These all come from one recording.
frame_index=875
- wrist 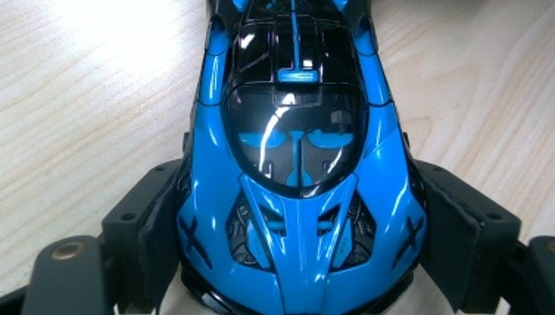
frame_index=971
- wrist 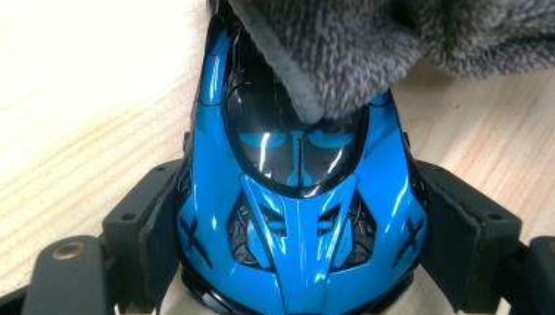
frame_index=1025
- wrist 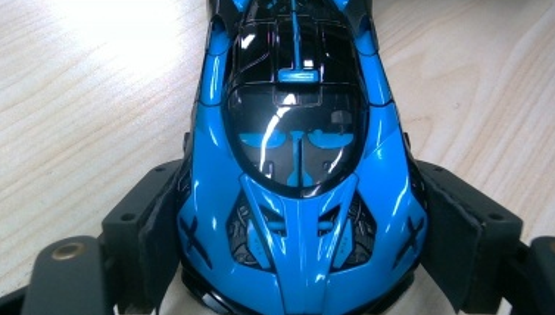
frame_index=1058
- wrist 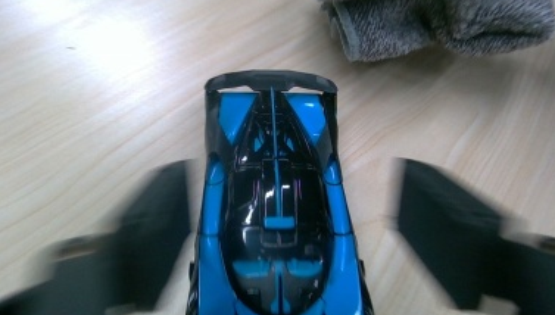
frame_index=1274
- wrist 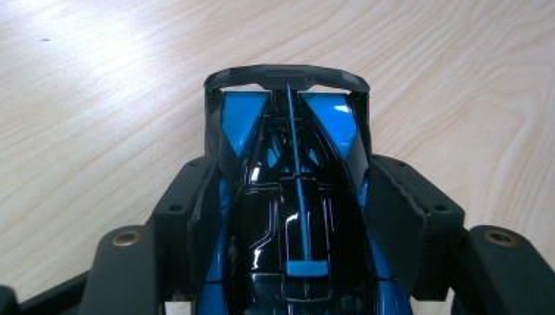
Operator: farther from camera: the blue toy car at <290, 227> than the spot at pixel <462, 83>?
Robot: no
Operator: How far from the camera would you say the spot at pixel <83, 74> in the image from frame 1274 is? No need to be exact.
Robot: The photo places the spot at pixel <83, 74> in the image from frame 1274 at a depth of 172 millimeters.
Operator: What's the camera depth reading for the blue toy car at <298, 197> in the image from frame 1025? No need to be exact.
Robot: Looking through the camera, the blue toy car at <298, 197> in the image from frame 1025 is about 72 millimeters away.
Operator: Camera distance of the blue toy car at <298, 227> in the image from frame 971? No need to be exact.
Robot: The range from the camera to the blue toy car at <298, 227> in the image from frame 971 is 71 millimeters.
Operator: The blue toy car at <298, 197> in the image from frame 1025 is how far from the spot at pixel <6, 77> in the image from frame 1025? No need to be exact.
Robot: The blue toy car at <298, 197> in the image from frame 1025 lies at a distance from the spot at pixel <6, 77> in the image from frame 1025 of about 145 millimeters.
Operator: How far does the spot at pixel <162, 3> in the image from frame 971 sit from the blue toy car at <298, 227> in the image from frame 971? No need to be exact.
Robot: From the blue toy car at <298, 227> in the image from frame 971 to the spot at pixel <162, 3> in the image from frame 971 it is 148 millimeters.
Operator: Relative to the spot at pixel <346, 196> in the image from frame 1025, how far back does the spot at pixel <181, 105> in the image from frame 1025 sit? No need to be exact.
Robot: The front-to-back separation from the spot at pixel <346, 196> in the image from frame 1025 back to the spot at pixel <181, 105> in the image from frame 1025 is 56 millimeters.
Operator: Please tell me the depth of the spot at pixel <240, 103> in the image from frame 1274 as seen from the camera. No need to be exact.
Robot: Relative to the camera, the spot at pixel <240, 103> in the image from frame 1274 sits at a depth of 116 millimeters.
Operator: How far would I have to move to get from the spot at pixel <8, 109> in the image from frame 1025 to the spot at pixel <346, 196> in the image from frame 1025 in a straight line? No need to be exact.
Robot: Going straight from the spot at pixel <8, 109> in the image from frame 1025 to the spot at pixel <346, 196> in the image from frame 1025 covers 139 millimeters.
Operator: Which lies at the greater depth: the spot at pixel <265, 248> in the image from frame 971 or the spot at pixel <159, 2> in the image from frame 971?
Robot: Ranking the spot at pixel <265, 248> in the image from frame 971 and the spot at pixel <159, 2> in the image from frame 971 by depth, the farther comes out as the spot at pixel <159, 2> in the image from frame 971.
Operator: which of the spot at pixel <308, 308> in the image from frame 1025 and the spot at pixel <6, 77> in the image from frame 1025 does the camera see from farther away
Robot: Of the two, the spot at pixel <308, 308> in the image from frame 1025 and the spot at pixel <6, 77> in the image from frame 1025, the farther is the spot at pixel <6, 77> in the image from frame 1025.
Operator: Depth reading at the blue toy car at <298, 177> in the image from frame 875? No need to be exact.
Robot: The distance between the lens and the blue toy car at <298, 177> in the image from frame 875 is 74 millimeters.
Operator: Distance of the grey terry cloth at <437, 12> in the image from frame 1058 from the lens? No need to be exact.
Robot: The distance between the camera and the grey terry cloth at <437, 12> in the image from frame 1058 comes out to 192 millimeters.
